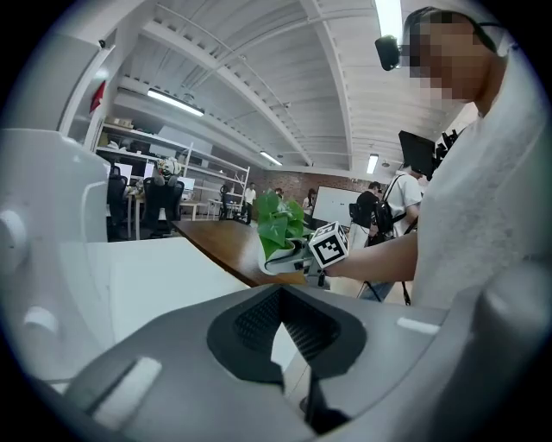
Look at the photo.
Question: So how far away from us is the spot at 243,157 in this picture?
Answer: 14.5 ft

Question: The spot at 265,138 or the spot at 383,137: which one is nearer the camera?
Answer: the spot at 383,137

Question: What's the camera-distance offset of the spot at 385,129 beyond the spot at 172,280?
Answer: 5.0 ft

Question: What depth would a depth sensor at the camera report for the spot at 181,126?
Answer: 7.9 ft

Question: Say the depth of the spot at 209,196.
Answer: 14.7 ft

